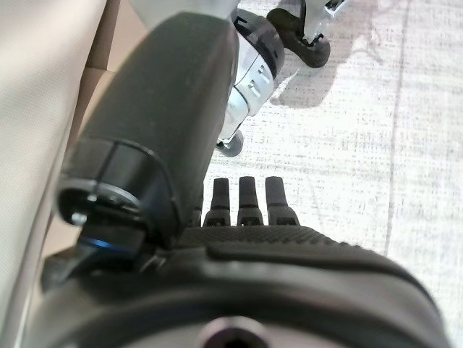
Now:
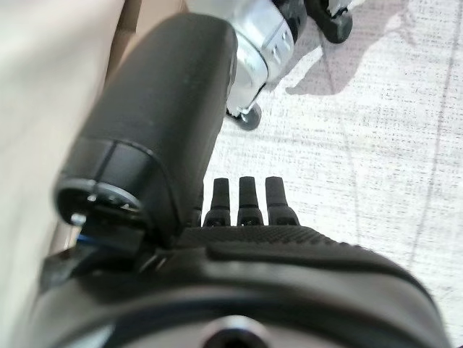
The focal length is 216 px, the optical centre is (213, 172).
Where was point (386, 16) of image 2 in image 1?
[356, 44]
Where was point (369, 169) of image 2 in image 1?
[351, 193]
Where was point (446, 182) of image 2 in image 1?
[427, 202]
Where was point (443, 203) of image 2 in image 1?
[426, 223]
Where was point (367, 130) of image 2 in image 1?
[346, 154]
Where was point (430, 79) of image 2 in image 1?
[402, 103]
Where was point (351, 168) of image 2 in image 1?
[334, 192]
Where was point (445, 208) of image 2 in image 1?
[429, 228]
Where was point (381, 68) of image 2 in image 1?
[355, 94]
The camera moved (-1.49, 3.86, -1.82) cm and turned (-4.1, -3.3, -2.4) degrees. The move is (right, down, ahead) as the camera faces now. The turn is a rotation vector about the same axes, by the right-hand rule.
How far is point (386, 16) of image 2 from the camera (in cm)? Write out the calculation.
In image 1: (356, 44)
Lens distortion: small
With the camera's turn undone = (356, 44) rotated by (4.1, 3.3, 2.4) degrees = (388, 23)
Parallax in y = 23 − 16 = 7 px, too small to triangulate
Depth by eye ≈ 59.0 cm
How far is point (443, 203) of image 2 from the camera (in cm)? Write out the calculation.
In image 1: (426, 223)
Lens distortion: small
With the camera's turn undone = (426, 223) rotated by (4.1, 3.3, 2.4) degrees = (446, 219)
Parallax in y = 219 − 203 = 16 px
Pixels from centre = 219 − 172 = 47 px
Depth = (focal length × move down − pixels from centre × move ahead) / parallax = (216 × 3.86 − 47 × (-1.82)) / 16 = (833.76 − (-85.54)) / 16 = 919.3 / 16 = 57.5 cm
